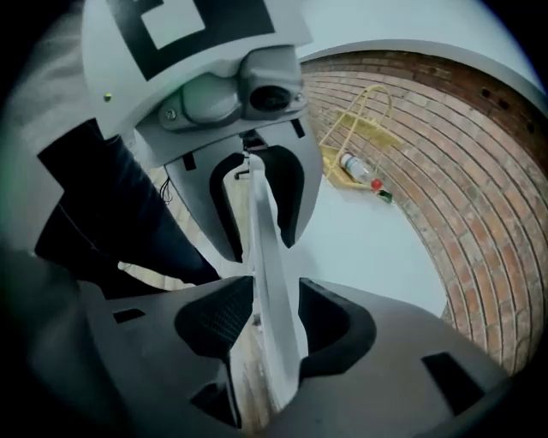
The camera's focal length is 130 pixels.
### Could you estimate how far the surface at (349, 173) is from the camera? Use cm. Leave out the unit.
40.9

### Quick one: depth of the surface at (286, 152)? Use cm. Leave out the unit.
10.4

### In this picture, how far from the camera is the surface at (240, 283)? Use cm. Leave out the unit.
6.5

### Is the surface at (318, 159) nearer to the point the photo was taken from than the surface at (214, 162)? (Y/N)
N.

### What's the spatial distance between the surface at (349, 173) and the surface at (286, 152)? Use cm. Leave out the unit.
40.9

